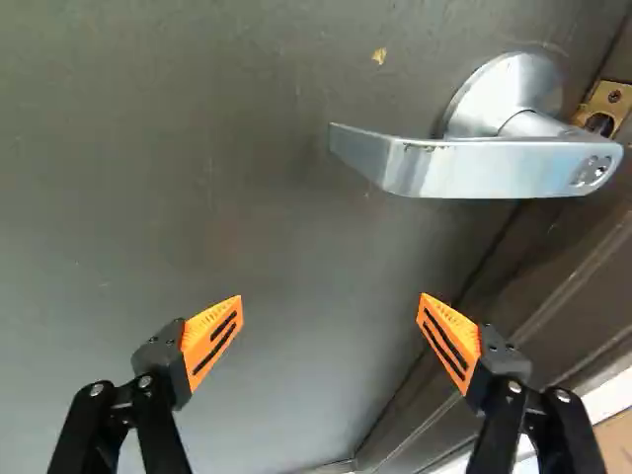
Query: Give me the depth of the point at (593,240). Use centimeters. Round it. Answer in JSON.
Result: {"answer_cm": 16}
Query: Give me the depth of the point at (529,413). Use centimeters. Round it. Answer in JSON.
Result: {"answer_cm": 10}
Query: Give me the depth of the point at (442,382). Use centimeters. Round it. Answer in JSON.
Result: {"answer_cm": 33}
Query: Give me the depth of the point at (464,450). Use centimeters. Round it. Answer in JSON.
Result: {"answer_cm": 31}
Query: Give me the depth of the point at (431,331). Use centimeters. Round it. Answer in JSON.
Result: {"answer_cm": 16}
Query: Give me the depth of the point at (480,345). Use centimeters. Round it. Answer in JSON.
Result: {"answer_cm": 12}
